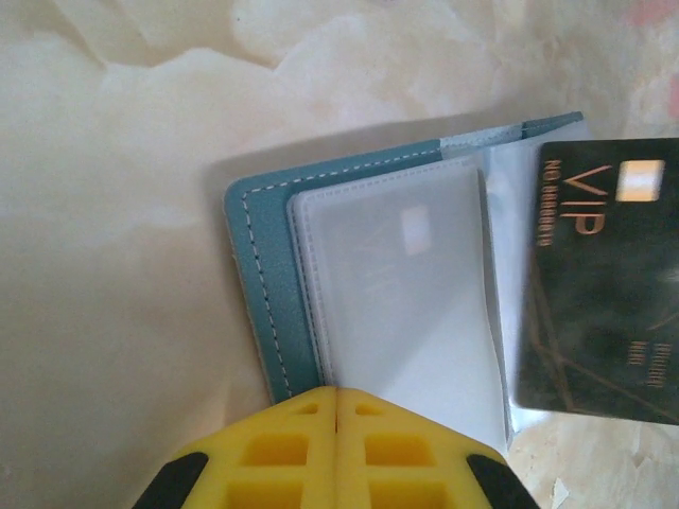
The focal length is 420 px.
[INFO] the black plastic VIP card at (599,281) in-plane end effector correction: 73 mm to the right; 16 mm up
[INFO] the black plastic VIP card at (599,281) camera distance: 115 mm
